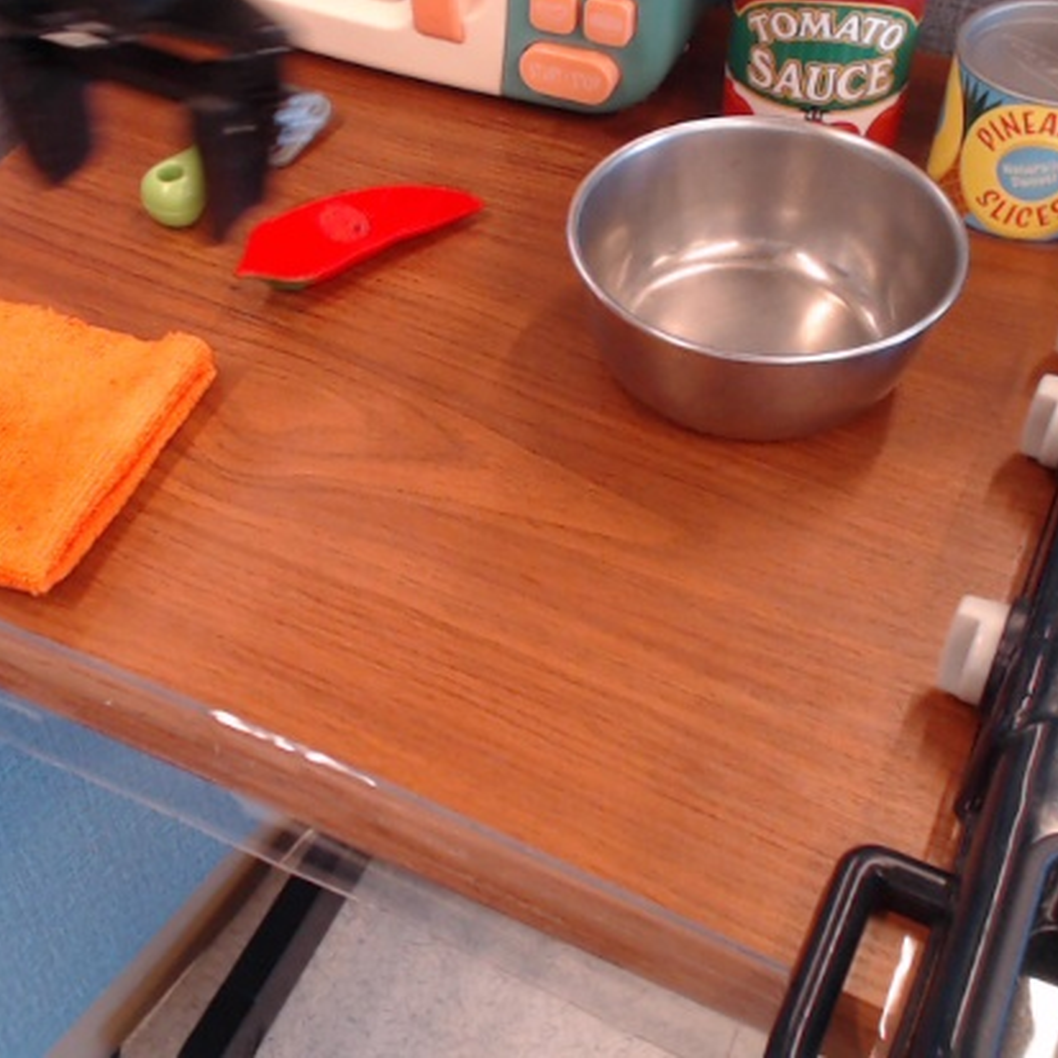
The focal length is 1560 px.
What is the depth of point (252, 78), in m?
0.379
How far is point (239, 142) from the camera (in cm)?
38.4
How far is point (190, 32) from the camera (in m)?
0.373
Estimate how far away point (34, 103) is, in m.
0.416
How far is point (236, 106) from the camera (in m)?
0.378
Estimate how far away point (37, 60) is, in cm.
41.1
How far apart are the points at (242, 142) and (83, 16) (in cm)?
4.8
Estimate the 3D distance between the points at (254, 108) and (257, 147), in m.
0.011
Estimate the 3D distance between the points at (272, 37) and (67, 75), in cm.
8.5
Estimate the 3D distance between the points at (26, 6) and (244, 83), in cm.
7.0
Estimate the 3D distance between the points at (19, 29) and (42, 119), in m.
0.025
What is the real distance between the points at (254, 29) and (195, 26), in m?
0.014
